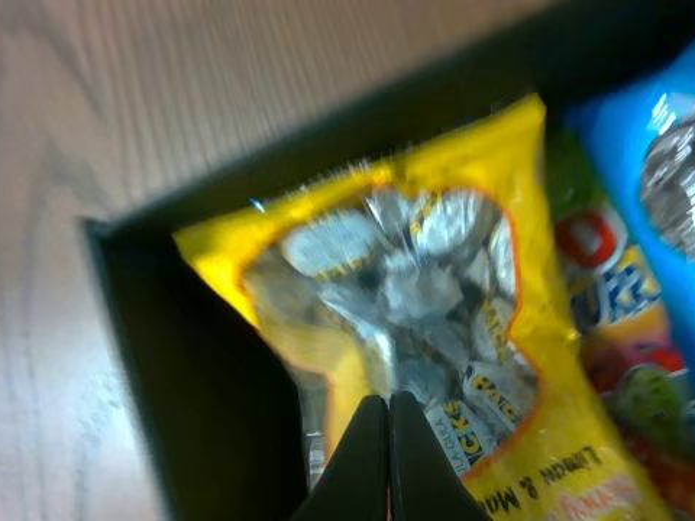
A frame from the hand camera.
pixel (x=336, y=146) z distance from camera = 12.1 centimeters
depth to pixel (x=332, y=356) = 12.8 centimeters
range pixel (x=249, y=313) to pixel (x=332, y=356) = 2.6 centimeters
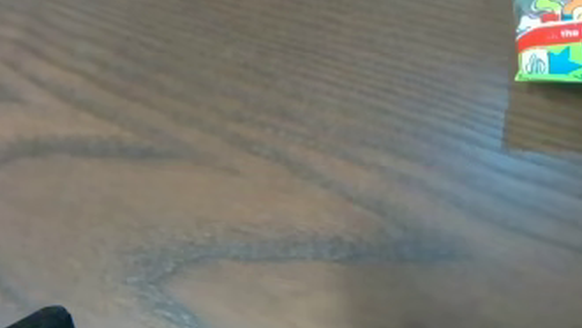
pixel (x=159, y=249) z distance from camera = 21.1 centimeters
depth to pixel (x=307, y=320) = 19.0 centimeters
range pixel (x=283, y=217) to pixel (x=455, y=193) = 6.3 centimeters
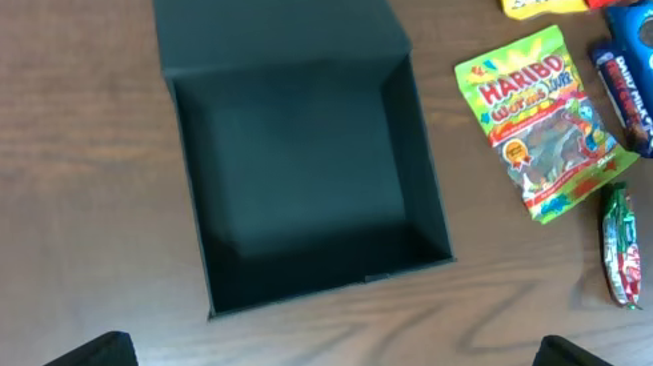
pixel (x=256, y=113) z distance from camera = 40.6 centimeters
depth to pixel (x=412, y=346) = 41.2 centimeters
range pixel (x=575, y=152) to pixel (x=565, y=316) = 17.5 centimeters
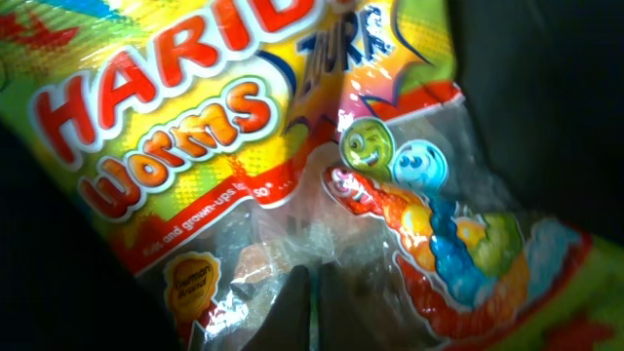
pixel (x=525, y=65) z distance from camera = 11.2 centimeters
depth to pixel (x=430, y=195) = 10.1 centimeters
range pixel (x=408, y=150) to pixel (x=447, y=281) = 4.1 centimeters
